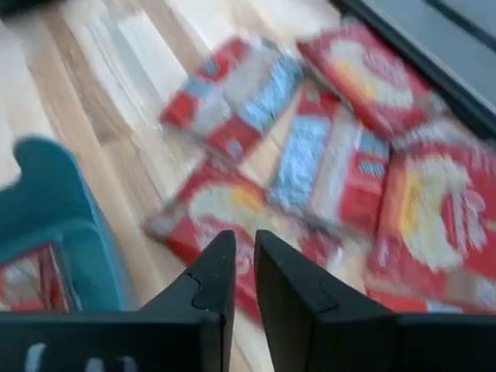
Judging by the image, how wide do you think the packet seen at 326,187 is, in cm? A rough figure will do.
10 cm
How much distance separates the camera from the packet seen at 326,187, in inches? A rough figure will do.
12 in
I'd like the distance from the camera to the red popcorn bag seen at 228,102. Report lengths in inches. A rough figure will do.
15 in
